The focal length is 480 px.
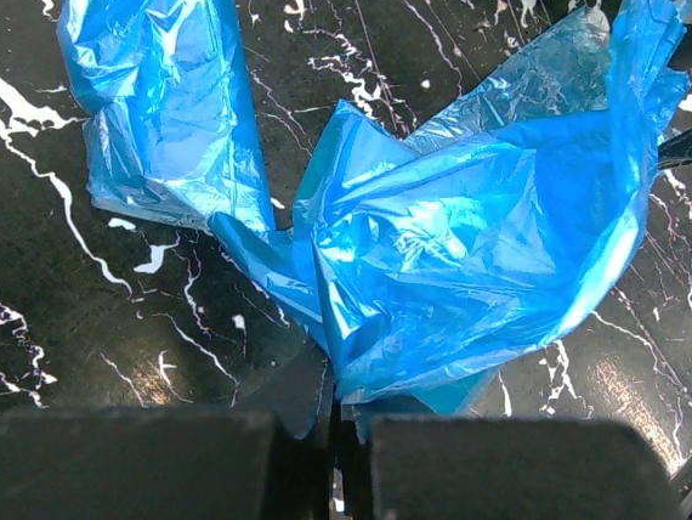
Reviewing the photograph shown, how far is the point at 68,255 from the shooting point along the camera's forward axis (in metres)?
0.205

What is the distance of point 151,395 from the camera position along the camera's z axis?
21.3cm

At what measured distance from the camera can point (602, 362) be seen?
0.928 feet

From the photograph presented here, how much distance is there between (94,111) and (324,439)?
0.529ft

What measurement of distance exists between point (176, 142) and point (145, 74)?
0.027m

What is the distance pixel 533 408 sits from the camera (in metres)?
0.269

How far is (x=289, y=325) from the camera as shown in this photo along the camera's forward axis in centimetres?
23.1

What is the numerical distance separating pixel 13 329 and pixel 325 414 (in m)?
0.183

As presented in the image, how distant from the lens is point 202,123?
0.184 metres

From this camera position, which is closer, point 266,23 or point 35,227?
point 35,227

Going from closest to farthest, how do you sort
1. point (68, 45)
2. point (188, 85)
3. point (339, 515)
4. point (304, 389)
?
1. point (339, 515)
2. point (304, 389)
3. point (68, 45)
4. point (188, 85)

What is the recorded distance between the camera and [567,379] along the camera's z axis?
0.904 feet

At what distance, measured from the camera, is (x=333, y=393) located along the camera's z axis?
0.089 metres

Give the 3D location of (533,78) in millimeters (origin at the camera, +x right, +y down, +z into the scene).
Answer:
(103, -100, 261)

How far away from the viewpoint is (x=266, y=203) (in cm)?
20.1

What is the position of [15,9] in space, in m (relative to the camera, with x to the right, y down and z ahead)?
(-0.140, -0.106, 0.201)

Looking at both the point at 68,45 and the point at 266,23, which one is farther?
the point at 266,23

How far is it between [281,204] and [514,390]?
165mm

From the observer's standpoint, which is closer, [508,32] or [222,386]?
[222,386]

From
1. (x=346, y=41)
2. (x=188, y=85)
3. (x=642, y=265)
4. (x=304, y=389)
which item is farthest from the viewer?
(x=642, y=265)

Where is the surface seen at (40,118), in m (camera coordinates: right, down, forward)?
(-0.131, -0.061, 0.203)

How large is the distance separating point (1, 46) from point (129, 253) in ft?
0.327

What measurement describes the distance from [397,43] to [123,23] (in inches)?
5.31
